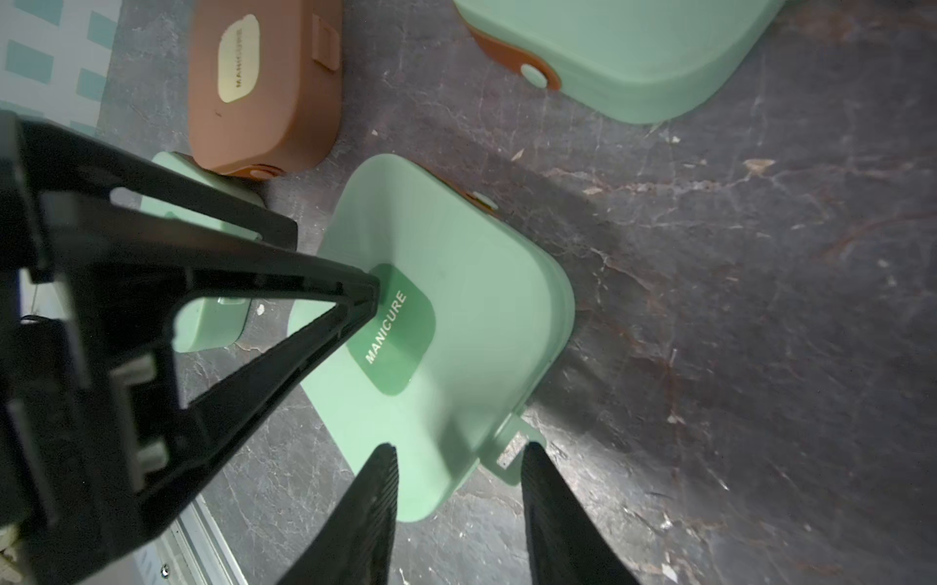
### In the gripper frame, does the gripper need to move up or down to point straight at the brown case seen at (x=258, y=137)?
To aim directly at the brown case seen at (x=258, y=137), the end effector must shift, in its own frame, up.

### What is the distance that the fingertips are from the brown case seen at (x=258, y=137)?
The gap from the gripper tips to the brown case seen at (x=258, y=137) is around 7.2 in.

